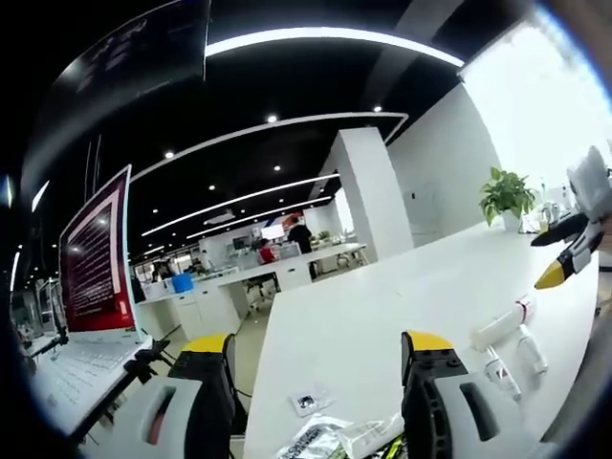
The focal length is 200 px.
The distance from the camera to pixel x=362, y=142 is 2.81 meters.
Between pixel x=379, y=247 and pixel x=273, y=190, the one lying at greater depth is pixel x=273, y=190.
Of pixel x=476, y=336 and pixel x=411, y=362, the shallower in depth is pixel x=411, y=362.
The range from the camera to pixel x=210, y=223 is 4.70 meters.
